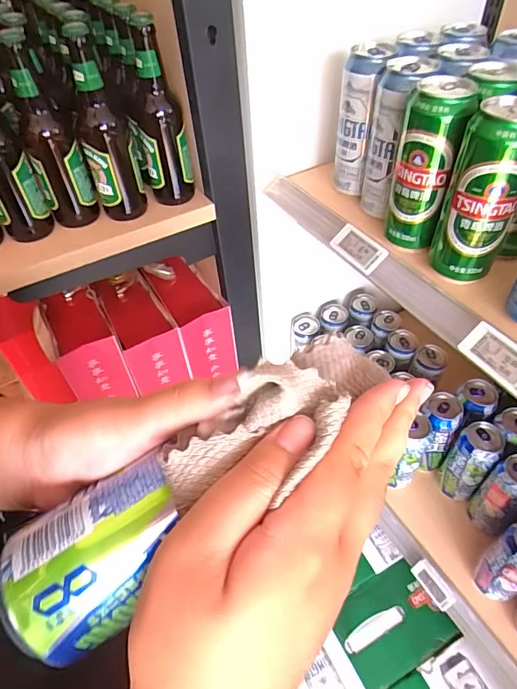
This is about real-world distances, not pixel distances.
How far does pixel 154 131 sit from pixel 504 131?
0.419 m

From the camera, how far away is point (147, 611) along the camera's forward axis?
16.0 cm

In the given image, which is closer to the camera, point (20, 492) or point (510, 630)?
point (20, 492)

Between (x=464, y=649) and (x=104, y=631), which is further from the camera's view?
(x=464, y=649)

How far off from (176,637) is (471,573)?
2.286 ft

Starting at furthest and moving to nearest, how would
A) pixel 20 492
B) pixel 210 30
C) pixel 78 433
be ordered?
pixel 210 30
pixel 20 492
pixel 78 433

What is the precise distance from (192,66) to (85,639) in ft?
1.888

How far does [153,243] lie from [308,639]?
547 mm

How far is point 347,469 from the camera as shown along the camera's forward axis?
176mm

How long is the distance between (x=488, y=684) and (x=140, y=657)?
2.579ft

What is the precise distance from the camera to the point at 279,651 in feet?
0.512

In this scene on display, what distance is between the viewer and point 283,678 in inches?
6.41

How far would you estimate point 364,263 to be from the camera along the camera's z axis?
20.04 inches

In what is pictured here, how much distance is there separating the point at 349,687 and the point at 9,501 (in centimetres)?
69.3

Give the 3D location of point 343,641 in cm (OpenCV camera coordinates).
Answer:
(14.3, 49.9, 74.0)

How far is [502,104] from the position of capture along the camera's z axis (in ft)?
1.253

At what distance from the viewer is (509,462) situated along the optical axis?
2.143 feet

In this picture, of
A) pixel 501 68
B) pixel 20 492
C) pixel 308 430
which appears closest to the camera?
pixel 308 430

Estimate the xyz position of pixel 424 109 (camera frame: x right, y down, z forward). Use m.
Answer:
(0.153, -0.217, 0.405)

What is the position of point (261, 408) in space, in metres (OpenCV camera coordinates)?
(0.001, 0.027, 0.184)

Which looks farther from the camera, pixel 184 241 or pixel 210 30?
pixel 184 241

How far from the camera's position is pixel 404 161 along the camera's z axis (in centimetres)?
45.7

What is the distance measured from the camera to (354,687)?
694 millimetres
